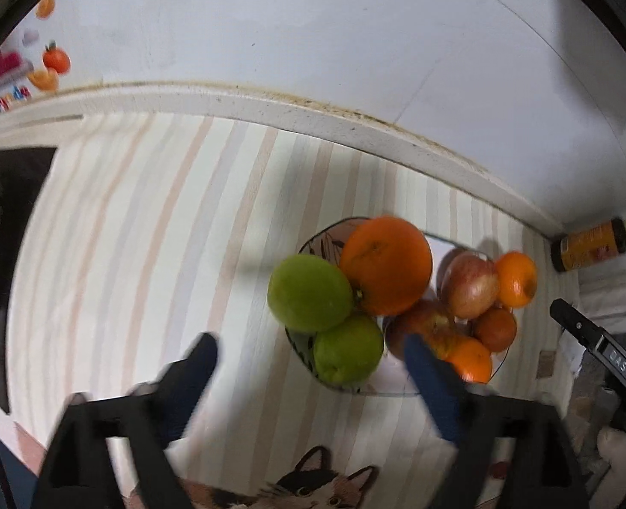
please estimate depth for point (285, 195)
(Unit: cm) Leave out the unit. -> 25.1
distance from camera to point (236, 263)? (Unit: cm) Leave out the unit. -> 22.7
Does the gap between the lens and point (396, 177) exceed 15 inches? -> No
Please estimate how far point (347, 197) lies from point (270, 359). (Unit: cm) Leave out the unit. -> 17.3
